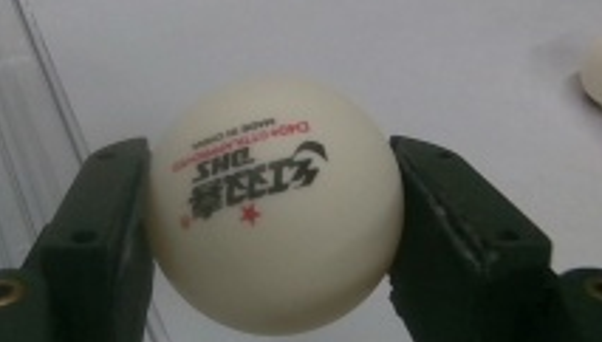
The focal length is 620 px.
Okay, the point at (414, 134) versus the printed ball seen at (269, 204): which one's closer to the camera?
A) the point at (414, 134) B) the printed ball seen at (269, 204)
B
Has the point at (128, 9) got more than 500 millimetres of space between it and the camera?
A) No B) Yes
A
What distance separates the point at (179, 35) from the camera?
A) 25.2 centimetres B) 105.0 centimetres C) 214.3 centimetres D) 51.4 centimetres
A
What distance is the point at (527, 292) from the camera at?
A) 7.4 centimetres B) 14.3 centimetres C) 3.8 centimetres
A
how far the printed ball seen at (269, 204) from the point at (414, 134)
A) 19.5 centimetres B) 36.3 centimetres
A
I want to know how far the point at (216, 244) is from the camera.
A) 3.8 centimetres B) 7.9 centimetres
B
